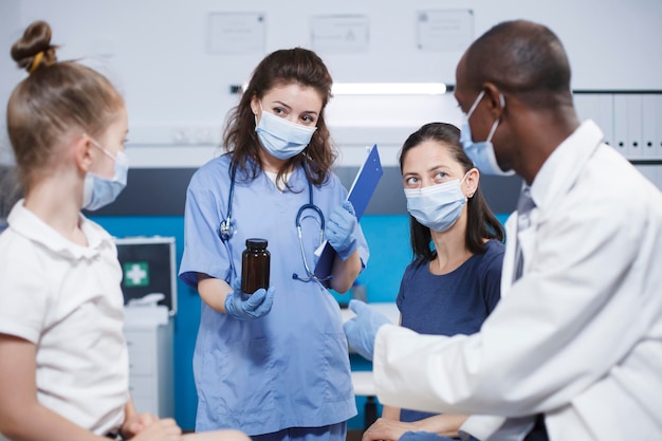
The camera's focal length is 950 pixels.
closer one (the blue face mask at [481, 147], the blue clipboard at [357, 201])	The blue face mask.
nearer the camera, the brown medication bottle at [255, 265] or the spot at [37, 226]	The spot at [37, 226].
deeper of the spot at [627, 326] and the blue latex glove at [363, 328]	The blue latex glove at [363, 328].
distance from the blue clipboard at [357, 201] to the blue latex glove at [363, 328]	0.40 meters.
the brown medication bottle at [255, 265] to the blue face mask at [481, 147] dist	0.53 meters.
